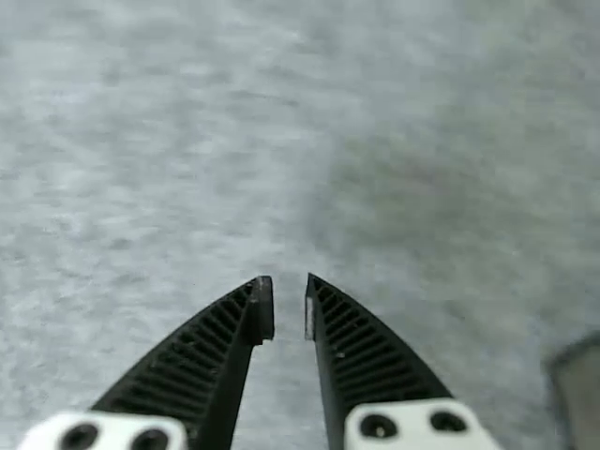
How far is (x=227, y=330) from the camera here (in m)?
0.104

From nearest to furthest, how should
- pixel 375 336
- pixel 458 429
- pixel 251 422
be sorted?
pixel 458 429 → pixel 375 336 → pixel 251 422

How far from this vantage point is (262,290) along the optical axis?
12.2 cm

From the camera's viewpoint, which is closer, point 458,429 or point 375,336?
point 458,429

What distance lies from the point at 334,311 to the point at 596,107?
104 millimetres

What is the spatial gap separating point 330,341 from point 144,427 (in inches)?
1.71

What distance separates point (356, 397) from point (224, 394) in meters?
0.028

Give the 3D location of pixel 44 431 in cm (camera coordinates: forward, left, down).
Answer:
(7.0, 4.0, 3.5)

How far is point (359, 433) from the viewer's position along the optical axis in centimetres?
7.2

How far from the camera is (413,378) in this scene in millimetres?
88

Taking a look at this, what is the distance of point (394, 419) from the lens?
2.92 inches

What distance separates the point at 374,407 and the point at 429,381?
17 millimetres

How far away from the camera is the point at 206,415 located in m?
0.078

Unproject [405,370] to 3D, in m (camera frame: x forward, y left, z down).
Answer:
(0.090, -0.025, 0.032)

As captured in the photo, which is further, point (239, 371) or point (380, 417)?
point (239, 371)

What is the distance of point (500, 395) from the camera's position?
180 millimetres

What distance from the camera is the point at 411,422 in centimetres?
7.4

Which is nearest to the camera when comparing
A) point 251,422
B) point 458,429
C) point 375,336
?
point 458,429

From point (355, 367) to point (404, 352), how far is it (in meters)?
0.013

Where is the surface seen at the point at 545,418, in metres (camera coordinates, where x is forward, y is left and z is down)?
(0.186, -0.112, 0.087)

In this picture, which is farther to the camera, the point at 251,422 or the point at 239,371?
the point at 251,422

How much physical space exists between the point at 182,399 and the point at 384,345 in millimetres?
45

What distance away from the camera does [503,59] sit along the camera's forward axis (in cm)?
12.7
